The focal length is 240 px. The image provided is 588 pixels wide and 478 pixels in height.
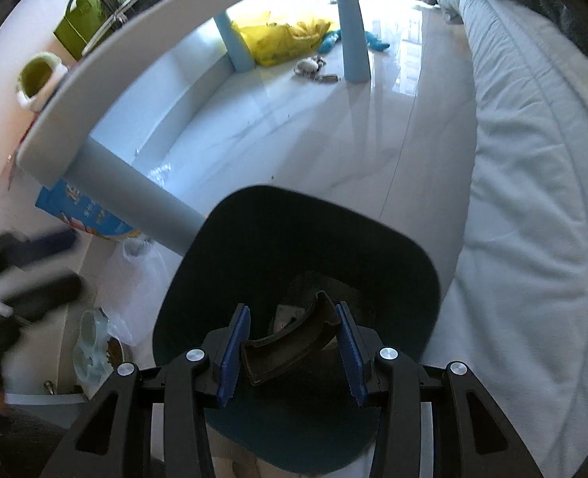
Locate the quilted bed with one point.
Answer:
[530, 216]

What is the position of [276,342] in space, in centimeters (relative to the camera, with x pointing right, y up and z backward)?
(-0.8, -4.8, -10.6)

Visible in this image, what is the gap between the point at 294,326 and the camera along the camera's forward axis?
11.0 centimetres

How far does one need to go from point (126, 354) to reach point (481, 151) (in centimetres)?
85.4

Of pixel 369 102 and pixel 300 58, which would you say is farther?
pixel 300 58

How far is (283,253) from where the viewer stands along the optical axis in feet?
1.171

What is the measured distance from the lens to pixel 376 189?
0.497m

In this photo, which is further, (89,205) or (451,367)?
(89,205)

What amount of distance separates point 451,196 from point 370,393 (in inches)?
20.67

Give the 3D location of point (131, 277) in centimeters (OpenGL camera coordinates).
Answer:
(-45.7, -10.5, -57.0)

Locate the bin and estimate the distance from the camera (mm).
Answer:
(312, 205), 208 mm

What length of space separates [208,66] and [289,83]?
330 millimetres

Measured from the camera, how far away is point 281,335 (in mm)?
108

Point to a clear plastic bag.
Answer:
(138, 271)

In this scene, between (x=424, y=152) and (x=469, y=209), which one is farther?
(x=424, y=152)

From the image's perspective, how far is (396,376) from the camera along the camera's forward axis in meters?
0.061

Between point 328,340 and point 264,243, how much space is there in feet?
0.698

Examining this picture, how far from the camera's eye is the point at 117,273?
1.939 ft

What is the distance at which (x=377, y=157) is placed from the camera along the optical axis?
522mm

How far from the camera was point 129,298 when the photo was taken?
0.550 meters
